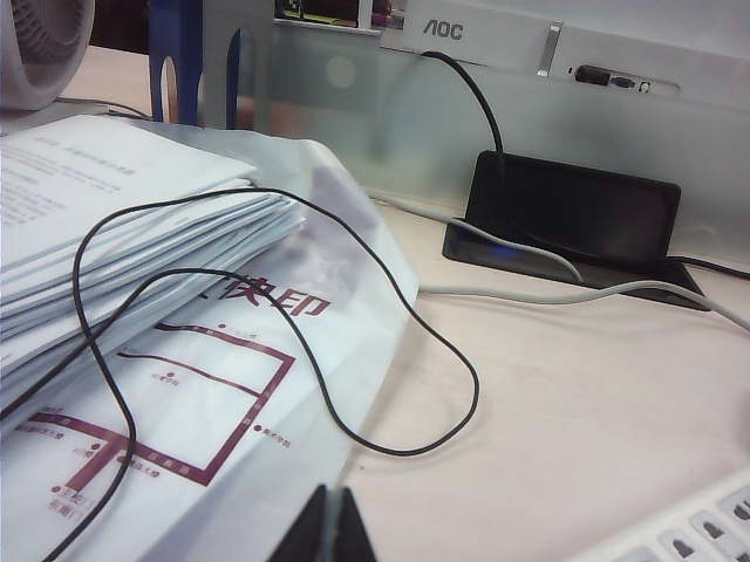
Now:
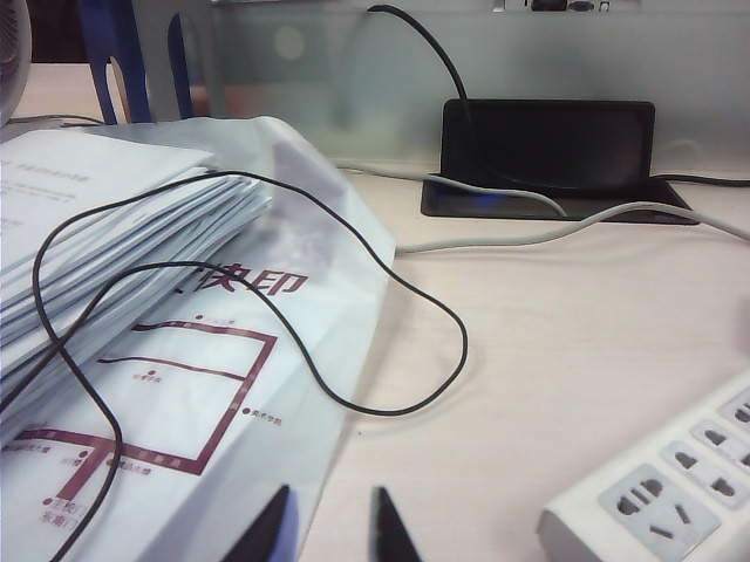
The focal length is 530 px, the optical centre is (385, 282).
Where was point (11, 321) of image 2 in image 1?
[47, 303]
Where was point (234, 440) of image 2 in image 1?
[243, 456]
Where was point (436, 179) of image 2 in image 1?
[461, 225]
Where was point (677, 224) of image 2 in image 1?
[690, 307]
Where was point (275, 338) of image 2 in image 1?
[293, 359]
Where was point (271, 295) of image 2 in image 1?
[293, 315]
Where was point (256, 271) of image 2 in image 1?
[281, 288]
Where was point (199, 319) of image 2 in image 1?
[222, 327]
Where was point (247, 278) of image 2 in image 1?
[272, 294]
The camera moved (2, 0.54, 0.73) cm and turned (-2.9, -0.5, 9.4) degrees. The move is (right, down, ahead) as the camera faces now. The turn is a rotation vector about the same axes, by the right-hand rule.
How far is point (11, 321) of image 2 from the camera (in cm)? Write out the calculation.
Match in image 1: (47, 303)
Lens distortion: small
With the camera's turn undone = (47, 303) rotated by (2.9, 0.5, -9.4) degrees = (60, 330)
Disparity in x = 60 - 11 = 49 px
Pixels from centre = 60 - 385 = -325 px
Depth = (focal length * move right - pixels from centre * move ahead) / disparity = (530 * 2 - (-325) * 0.73) / 49 = (1060 - (-237.25)) / 49 = 1297.25 / 49 = 26.5 cm
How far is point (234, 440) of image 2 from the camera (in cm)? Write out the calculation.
Match in image 1: (243, 456)
Lens distortion: small
With the camera's turn undone = (243, 456) rotated by (2.9, 0.5, -9.4) degrees = (278, 446)
Disparity in x = 278 - 234 = 44 px
Pixels from centre = 278 - 385 = -107 px
Depth = (focal length * move right - pixels from centre * move ahead) / disparity = (530 * 2 - (-107) * 0.73) / 44 = (1060 - (-78.11)) / 44 = 1138.11 / 44 = 25.9 cm
